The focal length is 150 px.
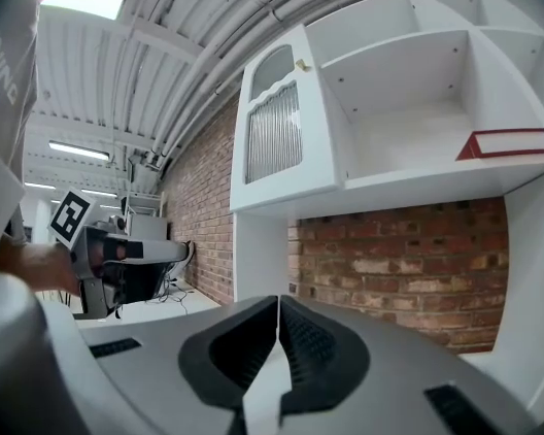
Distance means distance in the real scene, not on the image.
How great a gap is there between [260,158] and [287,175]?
0.384 feet

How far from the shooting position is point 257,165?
37.9 centimetres

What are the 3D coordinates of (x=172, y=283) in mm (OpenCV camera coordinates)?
(-975, 643, 1314)

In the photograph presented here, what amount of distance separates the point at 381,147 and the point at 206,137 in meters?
1.662

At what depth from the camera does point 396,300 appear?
14.37 inches

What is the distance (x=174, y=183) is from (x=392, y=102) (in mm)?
2619

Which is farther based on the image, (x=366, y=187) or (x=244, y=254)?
(x=244, y=254)

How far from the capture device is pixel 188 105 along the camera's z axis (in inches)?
51.17

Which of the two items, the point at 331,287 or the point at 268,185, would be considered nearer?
the point at 268,185

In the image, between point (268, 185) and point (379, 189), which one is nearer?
point (379, 189)

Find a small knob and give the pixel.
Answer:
[302,64]

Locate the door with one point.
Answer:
(277, 131)

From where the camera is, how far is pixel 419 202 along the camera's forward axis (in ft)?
1.000

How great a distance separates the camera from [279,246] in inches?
21.67

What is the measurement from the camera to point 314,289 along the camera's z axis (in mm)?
560

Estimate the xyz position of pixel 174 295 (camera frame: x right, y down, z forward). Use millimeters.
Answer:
(-776, 611, 1050)

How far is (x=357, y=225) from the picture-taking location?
48.3 cm

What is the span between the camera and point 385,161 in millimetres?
381

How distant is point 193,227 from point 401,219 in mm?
1560
